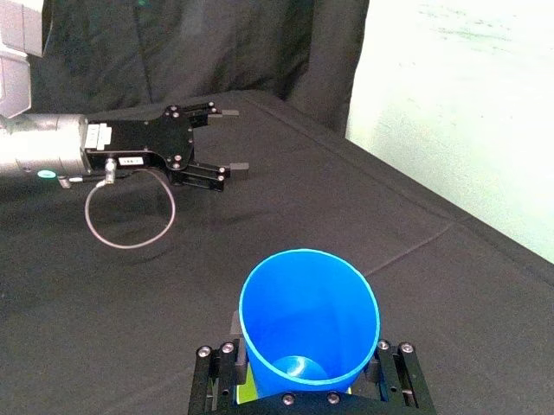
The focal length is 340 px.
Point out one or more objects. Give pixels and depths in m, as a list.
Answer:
- blue cup (308, 322): 0.189 m

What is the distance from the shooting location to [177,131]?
33.9cm

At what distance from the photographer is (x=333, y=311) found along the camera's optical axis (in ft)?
0.589

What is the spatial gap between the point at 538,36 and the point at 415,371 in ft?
2.175

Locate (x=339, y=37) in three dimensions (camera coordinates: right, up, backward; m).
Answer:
(0.130, 0.386, -0.743)

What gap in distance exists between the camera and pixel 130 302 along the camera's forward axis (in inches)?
12.99

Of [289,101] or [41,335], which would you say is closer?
[41,335]

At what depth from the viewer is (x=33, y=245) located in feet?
1.265

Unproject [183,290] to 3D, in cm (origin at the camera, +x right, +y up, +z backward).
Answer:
(-9.7, -7.9, -34.4)

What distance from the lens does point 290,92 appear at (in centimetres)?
87.5

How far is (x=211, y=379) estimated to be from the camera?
14.5 centimetres

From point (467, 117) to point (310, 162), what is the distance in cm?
38.9

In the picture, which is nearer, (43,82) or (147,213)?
(147,213)

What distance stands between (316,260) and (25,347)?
28.0 centimetres

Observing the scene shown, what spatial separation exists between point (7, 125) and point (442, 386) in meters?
0.421

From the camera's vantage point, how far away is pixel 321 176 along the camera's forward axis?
1.719 feet

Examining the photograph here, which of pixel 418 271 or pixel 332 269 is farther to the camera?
pixel 418 271

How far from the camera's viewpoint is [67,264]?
1.200 ft
